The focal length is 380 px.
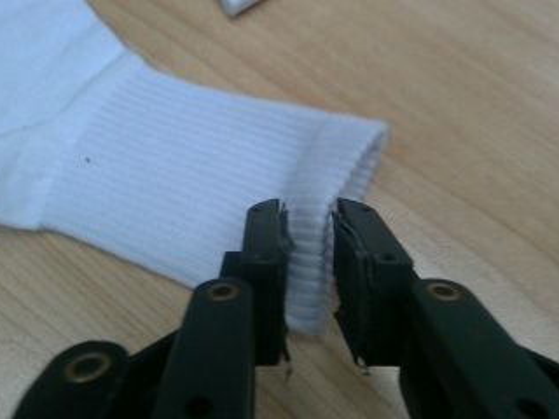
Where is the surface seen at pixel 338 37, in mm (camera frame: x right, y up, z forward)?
(24, 70, 154)

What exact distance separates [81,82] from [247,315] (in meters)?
0.131

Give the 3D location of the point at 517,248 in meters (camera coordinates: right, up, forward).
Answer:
(0.074, -0.012, 0.118)

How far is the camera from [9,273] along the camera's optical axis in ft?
0.419

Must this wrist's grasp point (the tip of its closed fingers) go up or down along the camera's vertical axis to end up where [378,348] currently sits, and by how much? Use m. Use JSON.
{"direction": "down", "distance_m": 0.021}

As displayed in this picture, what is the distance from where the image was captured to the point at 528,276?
4.51 inches

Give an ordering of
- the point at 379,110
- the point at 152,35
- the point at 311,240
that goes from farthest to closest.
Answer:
the point at 152,35 → the point at 379,110 → the point at 311,240

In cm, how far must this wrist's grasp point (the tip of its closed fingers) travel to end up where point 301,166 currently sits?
2.1

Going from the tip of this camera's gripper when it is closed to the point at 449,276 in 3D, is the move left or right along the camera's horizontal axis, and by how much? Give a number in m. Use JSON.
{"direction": "right", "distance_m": 0.044}

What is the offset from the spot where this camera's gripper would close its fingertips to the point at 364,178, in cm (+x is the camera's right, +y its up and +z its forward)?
(1.9, 1.6, 0.6)

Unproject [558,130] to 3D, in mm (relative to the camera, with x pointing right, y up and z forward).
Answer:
(96, 28, 131)

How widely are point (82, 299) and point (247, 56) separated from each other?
0.358ft

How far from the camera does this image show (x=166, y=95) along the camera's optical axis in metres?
0.140

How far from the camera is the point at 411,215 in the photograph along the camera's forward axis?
0.408 ft

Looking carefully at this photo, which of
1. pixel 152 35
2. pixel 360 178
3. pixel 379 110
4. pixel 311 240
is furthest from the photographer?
pixel 152 35

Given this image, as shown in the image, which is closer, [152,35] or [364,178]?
[364,178]

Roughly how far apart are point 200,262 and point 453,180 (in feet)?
0.287

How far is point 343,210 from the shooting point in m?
0.091

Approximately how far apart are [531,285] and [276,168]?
0.085 m

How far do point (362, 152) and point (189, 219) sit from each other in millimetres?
60

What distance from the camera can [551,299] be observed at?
0.112 metres

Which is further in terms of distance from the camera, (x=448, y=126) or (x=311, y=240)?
(x=448, y=126)

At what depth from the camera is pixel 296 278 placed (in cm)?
9.2

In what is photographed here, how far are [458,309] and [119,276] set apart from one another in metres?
0.102

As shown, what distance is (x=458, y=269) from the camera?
11.7 cm

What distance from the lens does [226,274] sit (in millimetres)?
76

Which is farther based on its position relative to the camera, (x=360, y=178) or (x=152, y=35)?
(x=152, y=35)
